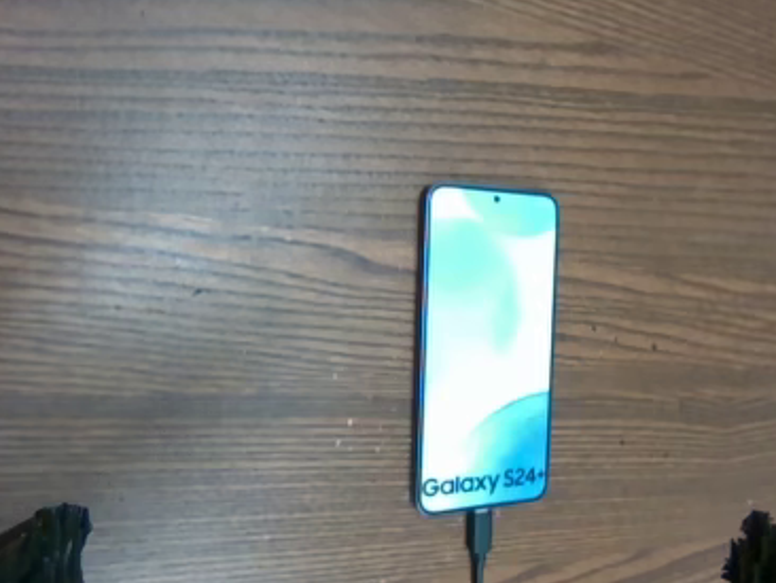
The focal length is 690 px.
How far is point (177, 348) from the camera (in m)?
0.282
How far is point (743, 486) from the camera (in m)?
0.442
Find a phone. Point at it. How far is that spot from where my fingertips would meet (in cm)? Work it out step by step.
Where the fingertips would meet: at (410, 552), depth ≈ 9.5 cm
Phone: at (484, 346), depth ≈ 33.9 cm
Ahead = object depth − fingertip depth = 33.9 − 9.5 = 24.4 cm
Right of the fingertips ≈ 3.4 cm
Down from the fingertips ≈ -1.5 cm
Distance = √(ahead² + right² + down²) = √(24.4² + 3.4² + (-1.5)²) = 24.7 cm
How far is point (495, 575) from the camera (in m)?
0.358
